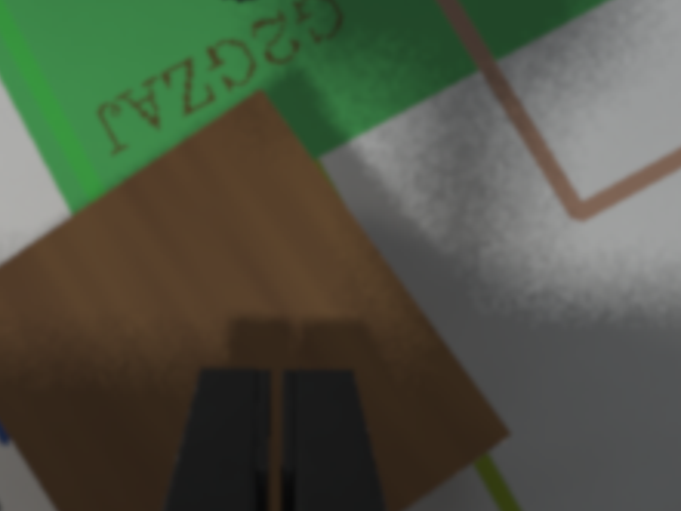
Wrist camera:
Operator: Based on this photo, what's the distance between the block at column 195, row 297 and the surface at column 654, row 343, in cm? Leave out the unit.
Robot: 6.5
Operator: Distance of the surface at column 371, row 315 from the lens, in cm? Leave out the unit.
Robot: 13.9
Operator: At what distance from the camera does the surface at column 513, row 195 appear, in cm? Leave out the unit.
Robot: 18.1
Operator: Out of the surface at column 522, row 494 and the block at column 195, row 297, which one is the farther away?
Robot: surface at column 522, row 494
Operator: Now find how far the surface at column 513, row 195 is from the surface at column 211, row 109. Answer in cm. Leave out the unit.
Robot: 4.0
